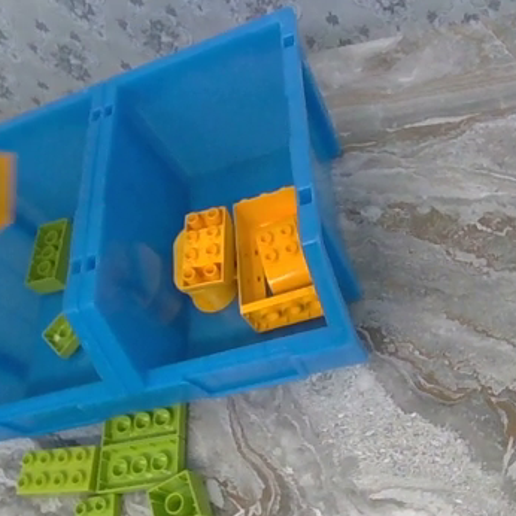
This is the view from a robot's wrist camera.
<question>Asked to hand over the left-hand one of the two as seen in the picture, which would you give, the small green lego at pixel column 179, row 500 or the lime green brick at pixel column 66, row 470?
Options: the small green lego | the lime green brick</question>
<answer>the lime green brick</answer>
<question>As the camera sees it, on which side, right or left, is the lime green brick at pixel column 66, row 470 free to be touched without a sideways swipe also catching the small green lego at pixel column 179, row 500?
Options: right | left</question>
<answer>left</answer>
